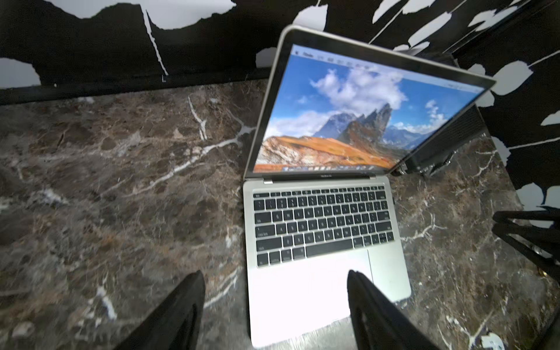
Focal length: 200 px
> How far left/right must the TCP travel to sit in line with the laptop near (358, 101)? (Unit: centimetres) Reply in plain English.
The side offset from the fingertips to the laptop works out to 9.7 centimetres to the right.
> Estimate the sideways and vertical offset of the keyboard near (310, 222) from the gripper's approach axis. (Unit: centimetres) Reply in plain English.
Aligning the claw with the keyboard near (310, 222) in the gripper's frame takes 5.9 centimetres to the right and 13.6 centimetres down.
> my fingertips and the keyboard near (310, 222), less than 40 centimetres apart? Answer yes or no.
yes
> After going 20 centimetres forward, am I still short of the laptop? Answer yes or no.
no
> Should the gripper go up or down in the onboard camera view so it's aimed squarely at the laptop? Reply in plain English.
Judging by the wrist camera, the tool tip reaches alignment with the laptop by moving up.
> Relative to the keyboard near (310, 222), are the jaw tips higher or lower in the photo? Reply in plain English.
The jaw tips are lower in the photo.
